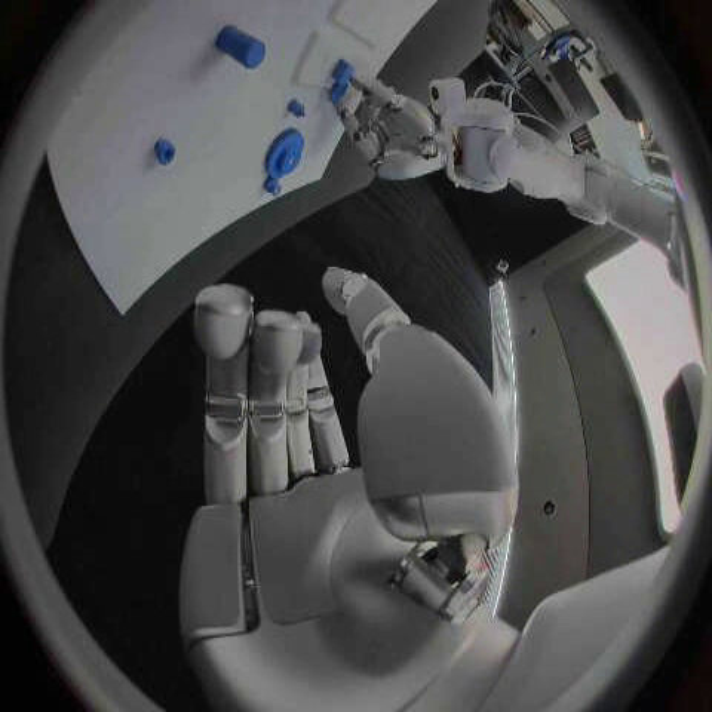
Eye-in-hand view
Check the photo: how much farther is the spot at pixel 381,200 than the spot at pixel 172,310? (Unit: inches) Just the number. 37.1
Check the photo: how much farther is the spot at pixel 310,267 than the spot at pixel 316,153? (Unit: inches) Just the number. 20.0
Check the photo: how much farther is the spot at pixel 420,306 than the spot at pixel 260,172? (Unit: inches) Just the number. 37.0
